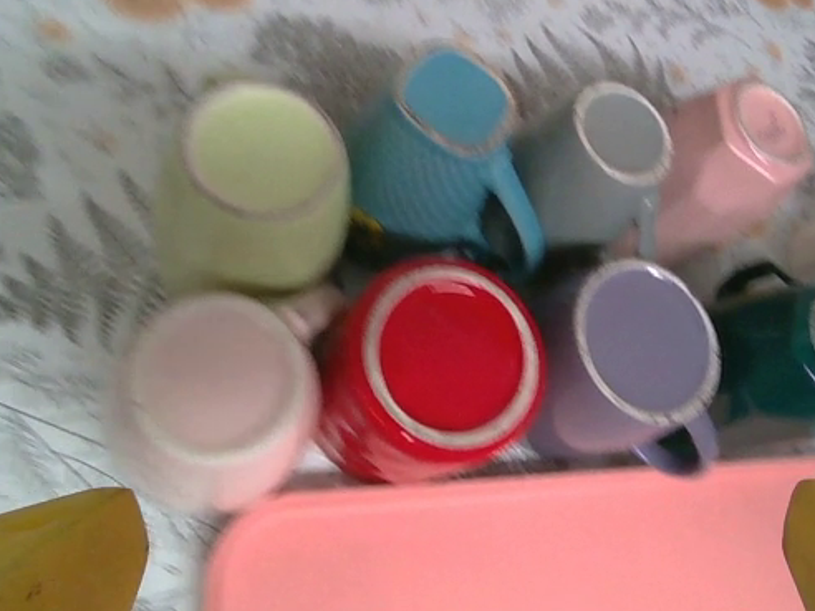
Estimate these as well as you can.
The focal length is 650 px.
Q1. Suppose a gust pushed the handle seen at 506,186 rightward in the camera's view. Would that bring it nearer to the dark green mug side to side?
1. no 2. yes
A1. 2

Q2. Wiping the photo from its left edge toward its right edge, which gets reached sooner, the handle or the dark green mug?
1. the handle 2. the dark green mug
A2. 1

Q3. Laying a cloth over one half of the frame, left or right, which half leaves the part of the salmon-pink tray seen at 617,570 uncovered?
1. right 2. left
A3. 2

